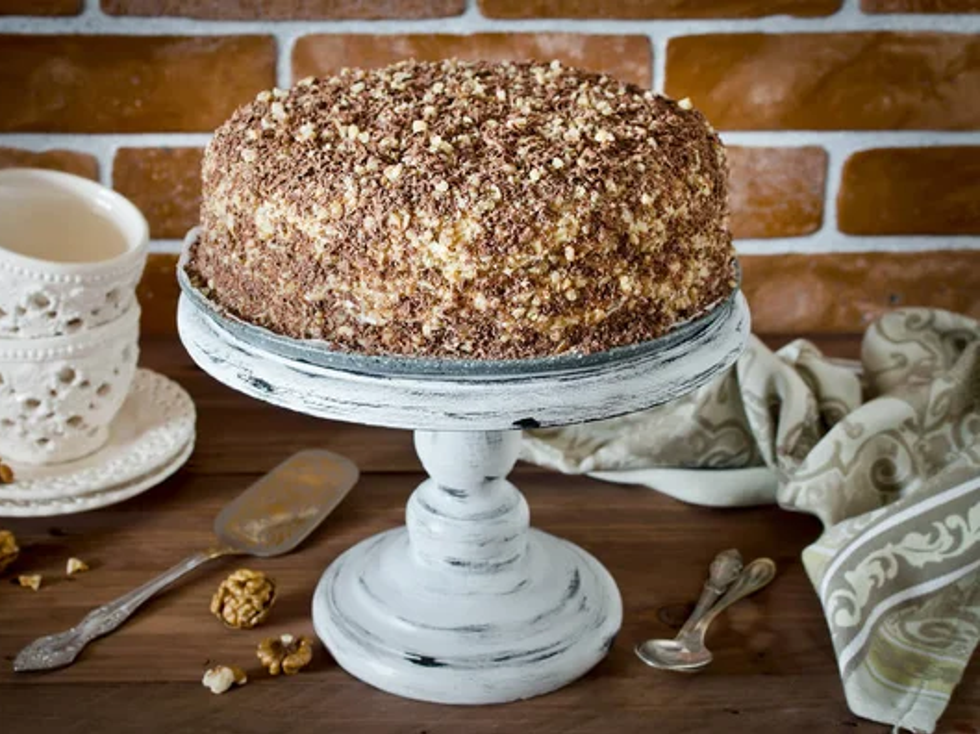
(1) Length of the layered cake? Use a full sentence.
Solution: At its longest, the layered cake measures roughly 22.1 cm.
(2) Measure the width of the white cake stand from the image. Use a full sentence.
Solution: From the image, the width of the white cake stand is estimated at 25.9 cm.
